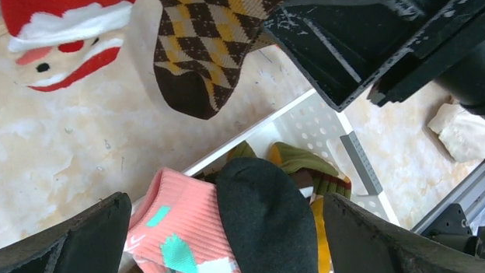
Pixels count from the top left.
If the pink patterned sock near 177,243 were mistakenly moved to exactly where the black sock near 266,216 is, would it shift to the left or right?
right
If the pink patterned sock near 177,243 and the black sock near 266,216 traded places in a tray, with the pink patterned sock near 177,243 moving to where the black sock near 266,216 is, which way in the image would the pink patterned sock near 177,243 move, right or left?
right
